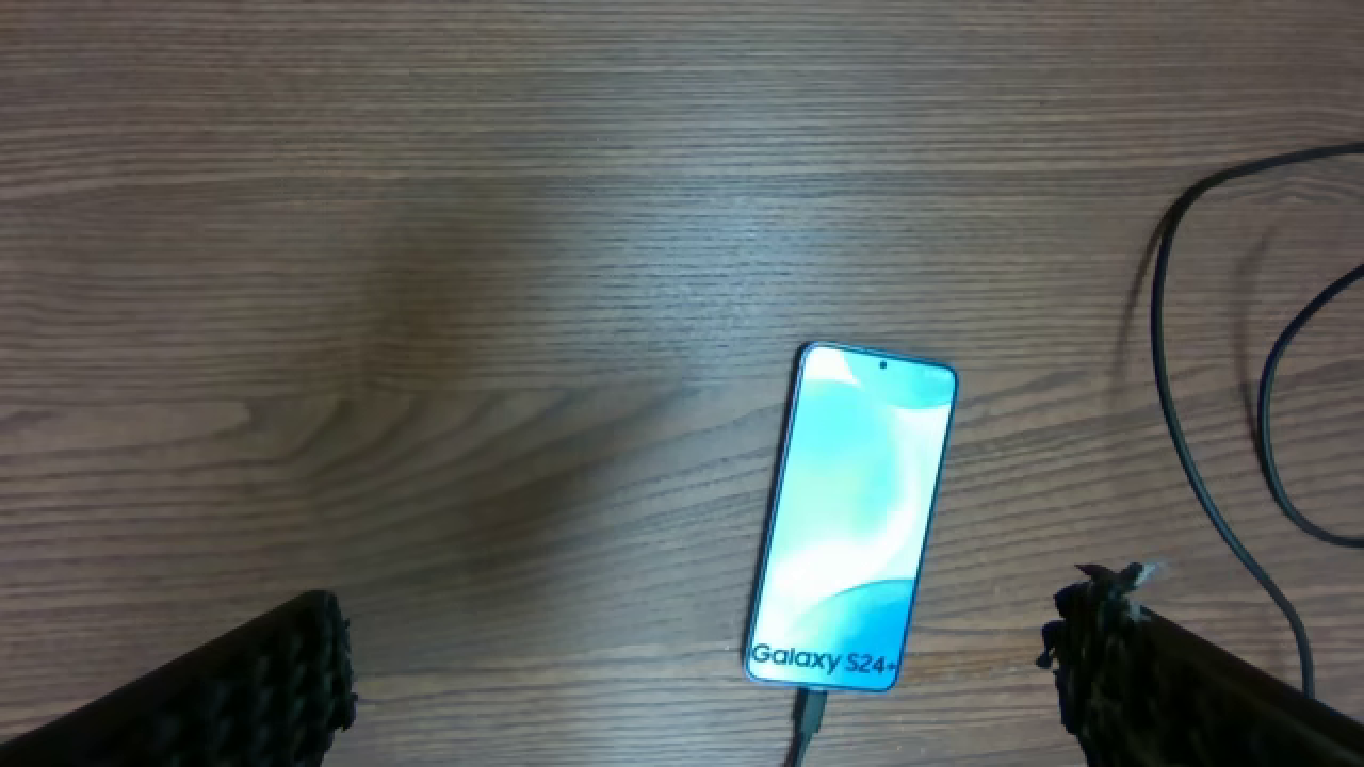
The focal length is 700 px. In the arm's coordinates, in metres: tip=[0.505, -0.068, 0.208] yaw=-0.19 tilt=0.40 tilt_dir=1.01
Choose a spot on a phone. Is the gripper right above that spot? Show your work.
Phone: pixel (874, 397)
Where the gripper would land: (607, 422)
Error right in the image ≈ 0.118 m
Error up in the image ≈ 0.012 m
Image right, in the arm's axes = (cos(yaw), sin(yaw)) = (cos(-0.19), sin(-0.19)) = (0.982, -0.189)
Image up, in the arm's axes = (-sin(yaw), cos(yaw)) = (0.189, 0.982)
Move = error right * image right + error up * image up = 0.118 * (0.982, -0.189) + 0.012 * (0.189, 0.982) = (0.118, -0.011) m
Target = tip + move = (0.505, -0.068) + (0.118, -0.011) = (0.623, -0.079) m
Length of the move = sqrt(0.118^2 + (-0.011)^2) = 0.119 m
Lined up (within 0.02 m)? 0.119 >= 0.02, so no
